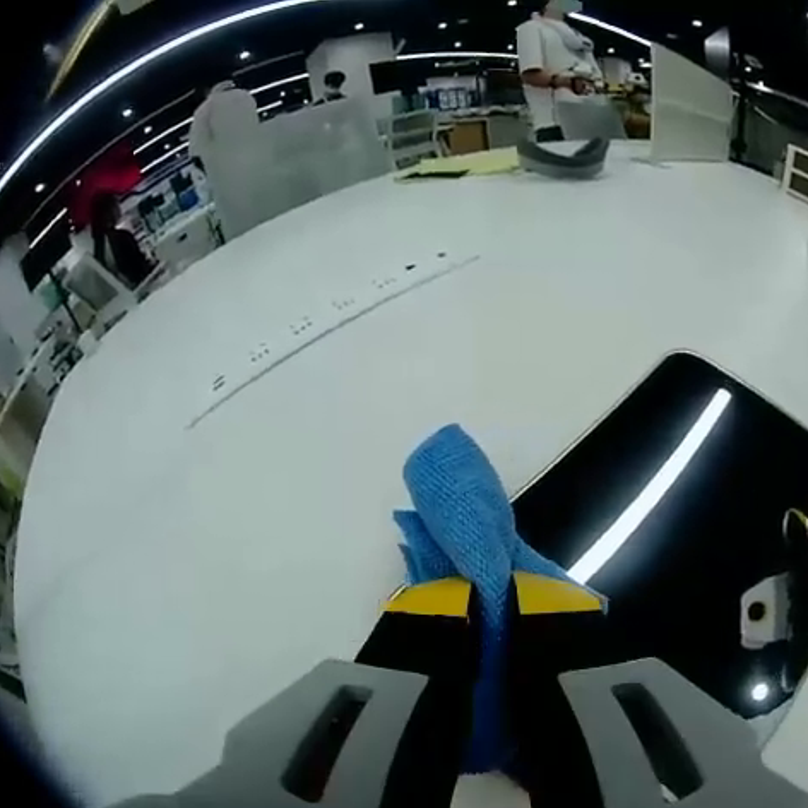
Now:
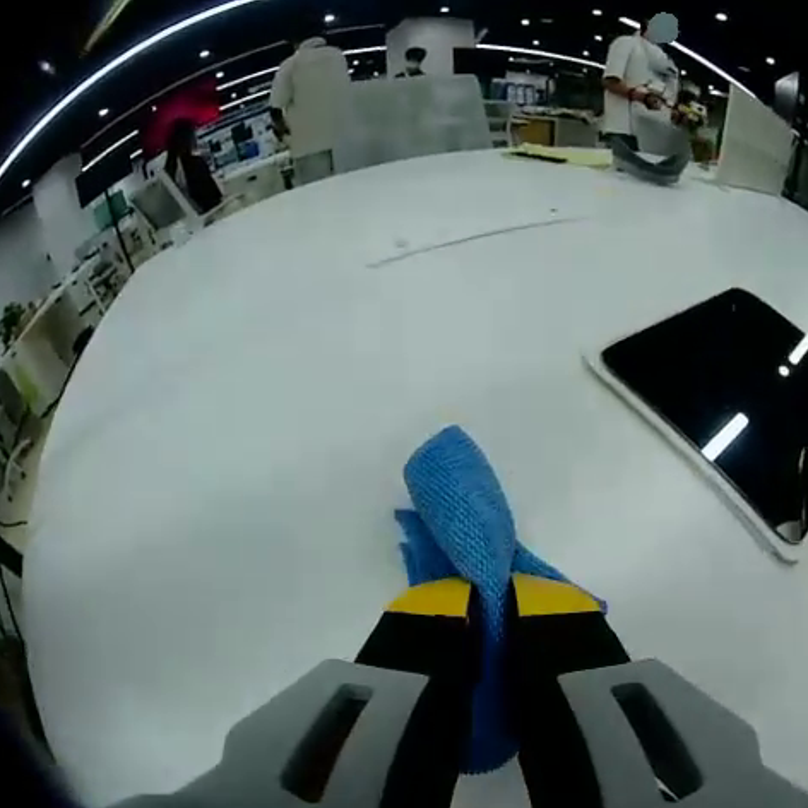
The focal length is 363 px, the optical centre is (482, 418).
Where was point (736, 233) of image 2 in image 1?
[678, 229]
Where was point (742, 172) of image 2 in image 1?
[680, 142]
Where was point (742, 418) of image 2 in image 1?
hidden
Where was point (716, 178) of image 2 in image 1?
[650, 155]
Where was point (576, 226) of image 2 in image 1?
[435, 288]
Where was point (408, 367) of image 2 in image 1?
[197, 607]
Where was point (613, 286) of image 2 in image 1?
[453, 415]
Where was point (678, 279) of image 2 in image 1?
[573, 359]
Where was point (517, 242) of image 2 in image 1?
[344, 345]
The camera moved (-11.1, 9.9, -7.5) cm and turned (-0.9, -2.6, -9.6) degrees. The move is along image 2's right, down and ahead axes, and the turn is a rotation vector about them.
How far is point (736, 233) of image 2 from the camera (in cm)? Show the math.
Same point in image 1: (678, 229)
Lens distortion: too large to triangulate
Estimated depth ≈ 40.9 cm
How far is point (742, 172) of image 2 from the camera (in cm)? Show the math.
Same point in image 1: (680, 142)
Lens distortion: too large to triangulate
Estimated depth ≈ 73.5 cm
